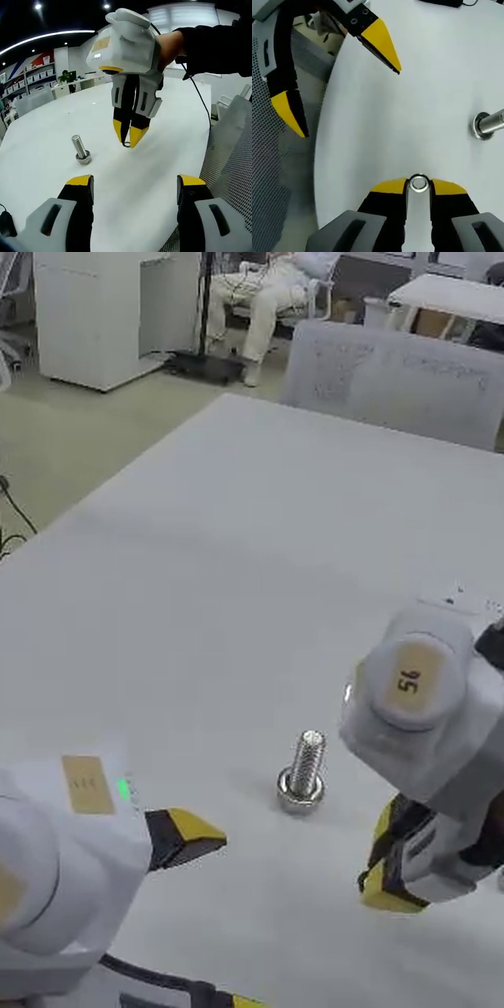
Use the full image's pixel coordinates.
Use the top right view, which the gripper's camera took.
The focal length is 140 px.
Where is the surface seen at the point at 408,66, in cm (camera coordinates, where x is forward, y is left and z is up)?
(19.6, -4.2, 8.7)

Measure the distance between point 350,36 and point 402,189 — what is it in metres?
0.26

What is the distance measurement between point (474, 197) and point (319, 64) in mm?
307

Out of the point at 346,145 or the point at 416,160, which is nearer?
the point at 416,160

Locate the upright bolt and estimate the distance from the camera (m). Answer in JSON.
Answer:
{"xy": [489, 122], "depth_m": 0.118}

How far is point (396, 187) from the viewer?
92mm

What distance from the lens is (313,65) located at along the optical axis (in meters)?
0.21

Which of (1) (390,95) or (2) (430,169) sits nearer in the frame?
(2) (430,169)

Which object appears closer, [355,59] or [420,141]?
[420,141]

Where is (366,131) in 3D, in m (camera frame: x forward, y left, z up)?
(0.191, 0.015, -0.007)

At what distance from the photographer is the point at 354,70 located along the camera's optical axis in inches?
8.42

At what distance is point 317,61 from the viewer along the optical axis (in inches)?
8.16

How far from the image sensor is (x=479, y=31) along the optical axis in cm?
18.3

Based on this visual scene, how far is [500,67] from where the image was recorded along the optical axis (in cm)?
16.3

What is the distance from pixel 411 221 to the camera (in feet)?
0.52

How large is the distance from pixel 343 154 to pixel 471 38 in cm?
28.7

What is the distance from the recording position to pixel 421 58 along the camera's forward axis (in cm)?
19.4

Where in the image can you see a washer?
[418,184]

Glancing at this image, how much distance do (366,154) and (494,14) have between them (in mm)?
419
